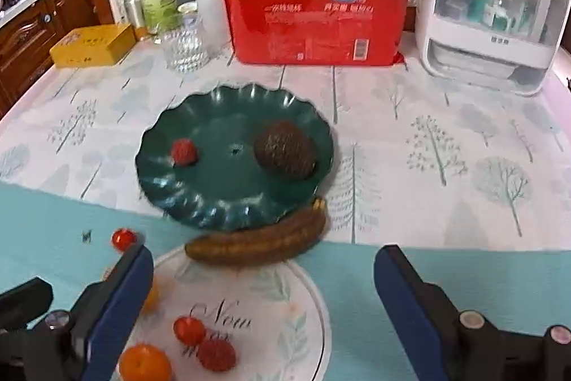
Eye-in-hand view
Quick one: depth of the avocado? Tell me briefly.
Roughly 366 mm.
Say which is more distant from the camera: the brown banana or the small red fruit. Tell me briefly.
The small red fruit is more distant.
the white plate at pixel 296,310 vs the dark green plate at pixel 206,197, which is further away
Tell me briefly.
The dark green plate is the more distant one.
Check whether the avocado measures more than 200 mm from side to side. Reply YES or NO.
NO
